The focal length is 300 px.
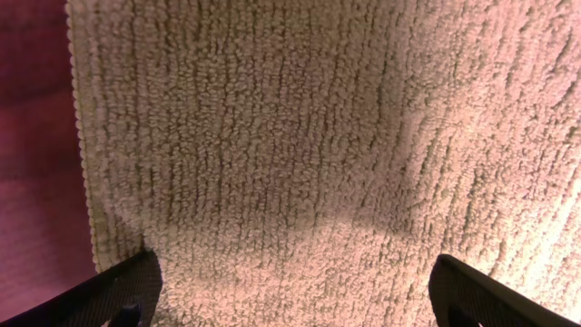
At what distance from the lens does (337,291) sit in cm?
10.9

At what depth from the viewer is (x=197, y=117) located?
0.083 m

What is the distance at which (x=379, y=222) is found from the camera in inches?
4.04

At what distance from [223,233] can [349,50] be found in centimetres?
6.8

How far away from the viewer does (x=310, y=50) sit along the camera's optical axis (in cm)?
8.3

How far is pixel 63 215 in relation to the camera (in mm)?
86

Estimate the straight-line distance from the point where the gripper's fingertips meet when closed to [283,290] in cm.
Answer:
1.5

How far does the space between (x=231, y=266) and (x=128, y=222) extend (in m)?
0.035

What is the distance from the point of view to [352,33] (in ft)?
0.271

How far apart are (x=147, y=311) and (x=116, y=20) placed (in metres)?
0.082

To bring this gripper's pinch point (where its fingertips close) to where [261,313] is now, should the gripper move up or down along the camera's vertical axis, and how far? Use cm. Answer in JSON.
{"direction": "down", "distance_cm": 2.1}

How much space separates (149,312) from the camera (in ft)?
0.295

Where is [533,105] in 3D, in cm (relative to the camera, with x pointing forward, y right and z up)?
(9.9, 8.2, 2.0)

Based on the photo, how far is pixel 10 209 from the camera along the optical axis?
0.083 metres

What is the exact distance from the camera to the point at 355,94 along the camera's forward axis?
88 mm

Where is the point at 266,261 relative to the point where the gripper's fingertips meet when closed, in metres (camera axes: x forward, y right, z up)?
(0.006, -0.008, 0.001)

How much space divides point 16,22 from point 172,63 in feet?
0.118

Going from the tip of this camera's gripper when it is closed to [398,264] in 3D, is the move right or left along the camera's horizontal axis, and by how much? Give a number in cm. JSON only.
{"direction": "right", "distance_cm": 4.1}

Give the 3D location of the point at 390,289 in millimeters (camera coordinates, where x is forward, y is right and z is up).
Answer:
(112, 37, -48)

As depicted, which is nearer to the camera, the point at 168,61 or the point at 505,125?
the point at 168,61

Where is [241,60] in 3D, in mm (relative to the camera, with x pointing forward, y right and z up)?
(80, -14, 28)

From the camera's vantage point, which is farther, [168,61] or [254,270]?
[254,270]

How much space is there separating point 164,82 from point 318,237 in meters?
0.067

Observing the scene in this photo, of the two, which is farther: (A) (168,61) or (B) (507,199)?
(B) (507,199)

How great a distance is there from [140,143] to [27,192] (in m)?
0.035
